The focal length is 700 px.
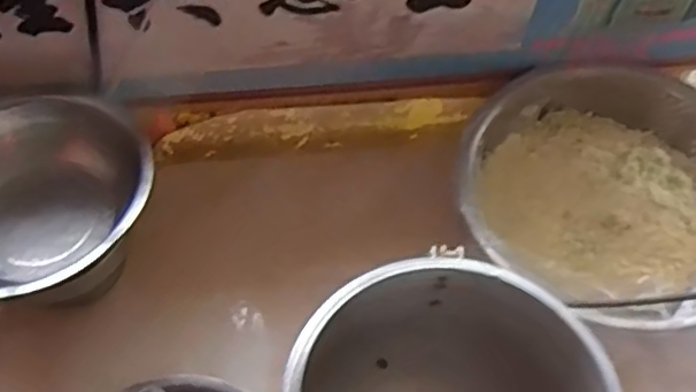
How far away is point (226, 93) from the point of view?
1.068m

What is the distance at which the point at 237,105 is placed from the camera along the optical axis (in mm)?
1093

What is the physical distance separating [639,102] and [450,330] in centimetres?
60.1

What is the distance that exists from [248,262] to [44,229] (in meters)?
0.339

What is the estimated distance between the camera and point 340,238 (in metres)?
1.108

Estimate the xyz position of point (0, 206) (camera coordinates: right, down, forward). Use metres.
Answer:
(-0.477, 0.014, 0.908)

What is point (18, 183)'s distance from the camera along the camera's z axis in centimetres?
90.8

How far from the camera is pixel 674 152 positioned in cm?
109.8

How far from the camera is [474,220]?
0.928 m

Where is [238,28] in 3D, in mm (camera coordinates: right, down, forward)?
(-152, -223, 954)

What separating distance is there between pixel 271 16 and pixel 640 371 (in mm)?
678

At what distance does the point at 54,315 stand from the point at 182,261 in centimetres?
21.1

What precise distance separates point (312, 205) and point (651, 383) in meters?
0.548

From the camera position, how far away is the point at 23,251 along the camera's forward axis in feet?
2.771

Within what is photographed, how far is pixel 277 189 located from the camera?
1164 mm

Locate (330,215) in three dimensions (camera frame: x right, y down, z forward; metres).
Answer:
(-0.034, 0.034, 1.128)

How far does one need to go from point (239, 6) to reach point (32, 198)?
0.386 meters

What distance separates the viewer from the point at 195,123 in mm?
1106
